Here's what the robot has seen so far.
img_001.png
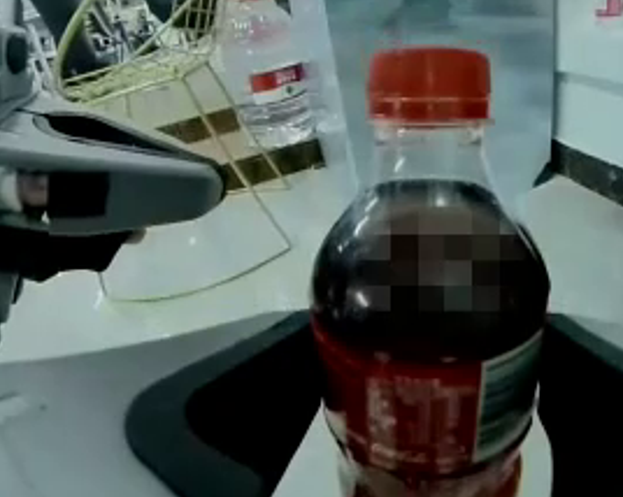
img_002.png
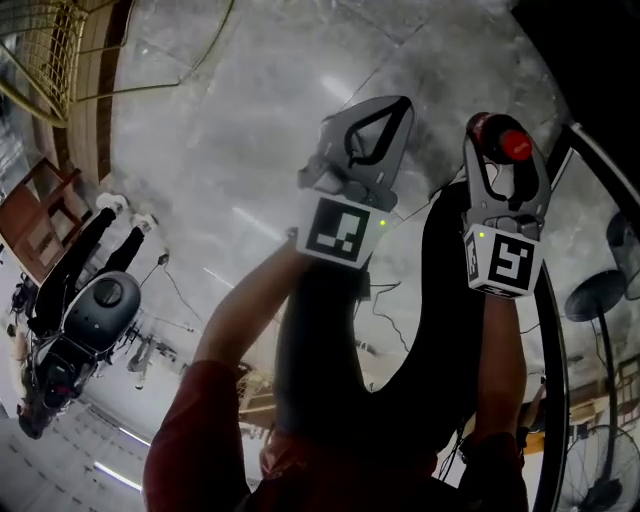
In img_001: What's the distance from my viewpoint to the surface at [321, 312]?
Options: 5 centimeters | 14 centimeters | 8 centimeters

8 centimeters

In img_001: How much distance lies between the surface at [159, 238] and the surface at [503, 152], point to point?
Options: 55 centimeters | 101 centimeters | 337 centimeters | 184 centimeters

101 centimeters

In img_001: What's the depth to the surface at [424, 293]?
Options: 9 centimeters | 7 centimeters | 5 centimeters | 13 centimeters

7 centimeters

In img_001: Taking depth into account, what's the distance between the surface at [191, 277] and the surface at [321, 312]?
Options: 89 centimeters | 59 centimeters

89 centimeters

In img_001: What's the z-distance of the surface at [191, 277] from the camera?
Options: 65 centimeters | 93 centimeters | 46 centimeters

93 centimeters

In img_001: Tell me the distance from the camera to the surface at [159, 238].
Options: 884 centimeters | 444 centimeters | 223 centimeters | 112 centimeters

112 centimeters

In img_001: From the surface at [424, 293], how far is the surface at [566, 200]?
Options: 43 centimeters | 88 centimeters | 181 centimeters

88 centimeters

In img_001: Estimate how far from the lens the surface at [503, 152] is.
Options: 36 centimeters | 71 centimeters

71 centimeters

